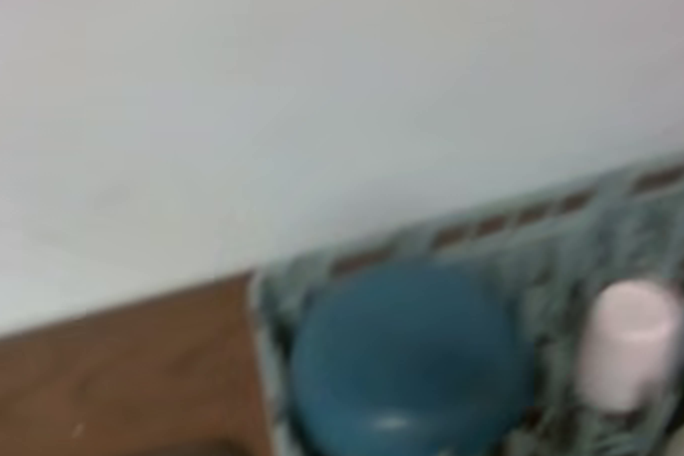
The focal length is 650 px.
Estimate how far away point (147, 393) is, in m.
0.636
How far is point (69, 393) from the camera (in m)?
0.655
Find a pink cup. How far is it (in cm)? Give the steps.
Position in the image: (637, 311)
Edge pixels: (612, 413), (645, 281)
Span in pixels = √((645 - 612)² + (413 - 281)²) = 136 px
Actual span ≈ 10.7 cm
Depth = focal length · actual span / span in pixels = 650 · 10.7 / 136 = 51.1 cm
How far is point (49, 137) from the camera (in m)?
0.555
